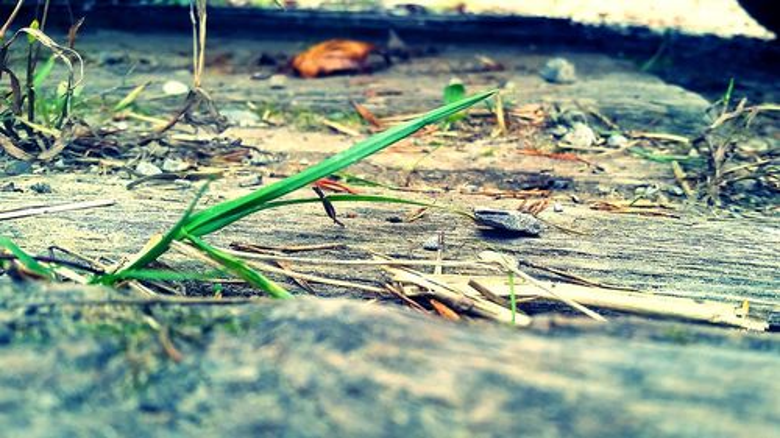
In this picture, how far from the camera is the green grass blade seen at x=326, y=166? 251 mm
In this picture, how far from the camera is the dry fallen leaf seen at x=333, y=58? 502 mm
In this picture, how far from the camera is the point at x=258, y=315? 207 mm
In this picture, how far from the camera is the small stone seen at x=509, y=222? 303 mm
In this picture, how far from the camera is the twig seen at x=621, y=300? 260 mm
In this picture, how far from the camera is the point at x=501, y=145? 398 mm
